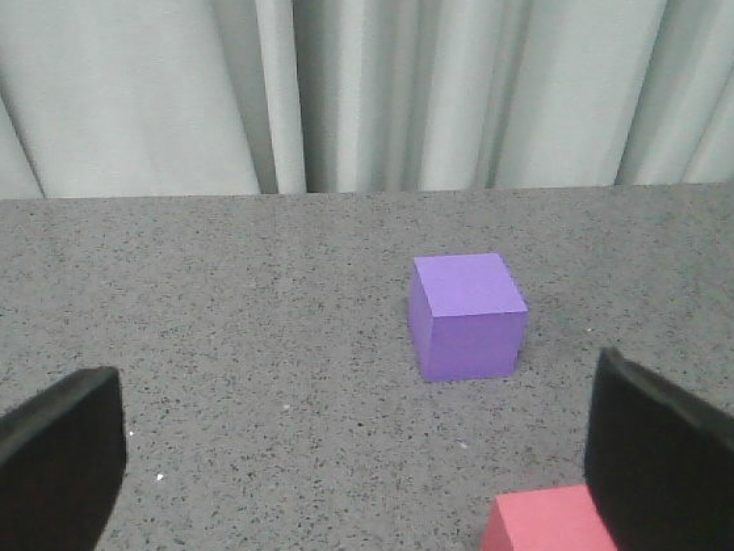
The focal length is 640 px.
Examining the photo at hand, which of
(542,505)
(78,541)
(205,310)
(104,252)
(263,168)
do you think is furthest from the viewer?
(263,168)

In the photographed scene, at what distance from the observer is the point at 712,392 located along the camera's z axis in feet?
1.43

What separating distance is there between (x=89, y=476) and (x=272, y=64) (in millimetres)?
499

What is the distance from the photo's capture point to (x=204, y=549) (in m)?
0.34

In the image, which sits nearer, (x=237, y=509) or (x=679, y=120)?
(x=237, y=509)

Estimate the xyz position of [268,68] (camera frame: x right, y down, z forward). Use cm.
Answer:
(-8.4, -17.5, 54.1)

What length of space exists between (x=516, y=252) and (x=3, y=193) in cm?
46.0

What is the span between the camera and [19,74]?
0.53 metres

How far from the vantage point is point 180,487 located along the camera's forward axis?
36.5cm

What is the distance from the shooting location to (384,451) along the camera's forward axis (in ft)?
1.27

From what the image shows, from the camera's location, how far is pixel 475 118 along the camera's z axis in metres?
0.59

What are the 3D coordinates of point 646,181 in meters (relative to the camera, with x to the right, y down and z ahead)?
(0.278, -0.094, 0.649)

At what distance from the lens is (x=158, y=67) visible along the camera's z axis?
52.3cm

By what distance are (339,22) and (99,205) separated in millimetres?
269

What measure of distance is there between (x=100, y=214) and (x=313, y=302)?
224 millimetres

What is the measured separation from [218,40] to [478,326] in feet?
1.05

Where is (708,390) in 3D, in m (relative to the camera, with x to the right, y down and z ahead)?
(0.226, 0.076, 0.438)

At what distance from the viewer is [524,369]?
1.455 ft

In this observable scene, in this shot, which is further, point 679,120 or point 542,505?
point 679,120

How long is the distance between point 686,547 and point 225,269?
464 mm

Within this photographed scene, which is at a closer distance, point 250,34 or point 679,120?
point 250,34

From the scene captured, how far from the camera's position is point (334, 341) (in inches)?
17.99

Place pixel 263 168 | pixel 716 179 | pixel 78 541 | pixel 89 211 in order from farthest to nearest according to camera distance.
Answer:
1. pixel 716 179
2. pixel 263 168
3. pixel 89 211
4. pixel 78 541
